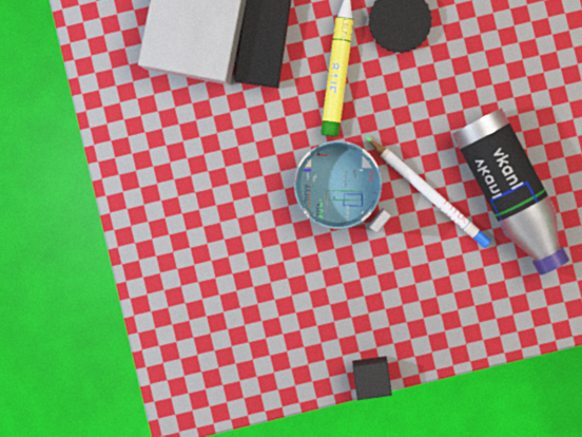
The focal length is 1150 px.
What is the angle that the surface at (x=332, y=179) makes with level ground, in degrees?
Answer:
0
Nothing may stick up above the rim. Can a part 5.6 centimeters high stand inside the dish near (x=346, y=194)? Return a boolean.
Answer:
False
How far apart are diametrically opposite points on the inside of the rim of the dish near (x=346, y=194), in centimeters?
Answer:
7.4
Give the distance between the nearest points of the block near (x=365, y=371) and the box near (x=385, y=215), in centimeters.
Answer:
11.3
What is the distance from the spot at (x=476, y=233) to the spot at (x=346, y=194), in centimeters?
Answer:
12.2
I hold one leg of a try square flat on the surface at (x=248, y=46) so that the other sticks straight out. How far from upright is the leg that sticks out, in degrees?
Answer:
0
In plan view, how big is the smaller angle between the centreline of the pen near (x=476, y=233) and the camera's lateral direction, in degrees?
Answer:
42
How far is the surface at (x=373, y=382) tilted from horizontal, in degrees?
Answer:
0
